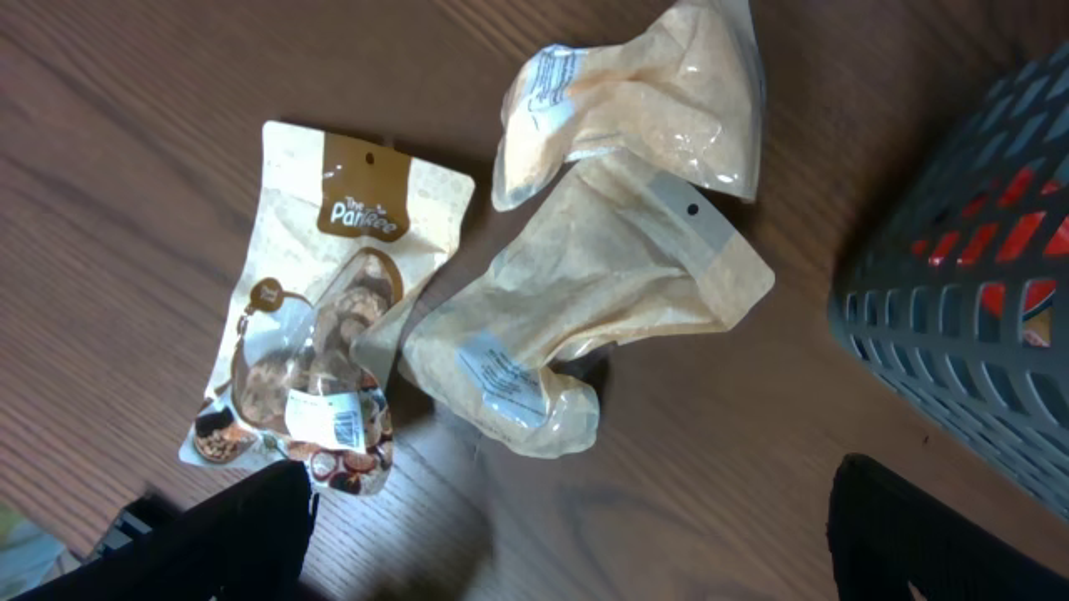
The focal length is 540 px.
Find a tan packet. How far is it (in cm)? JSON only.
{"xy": [658, 97], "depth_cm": 32.4}
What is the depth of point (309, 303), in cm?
36.2
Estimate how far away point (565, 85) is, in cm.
31.3
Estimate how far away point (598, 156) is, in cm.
36.2
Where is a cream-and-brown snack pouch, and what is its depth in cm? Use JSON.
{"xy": [628, 266], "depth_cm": 33.6}
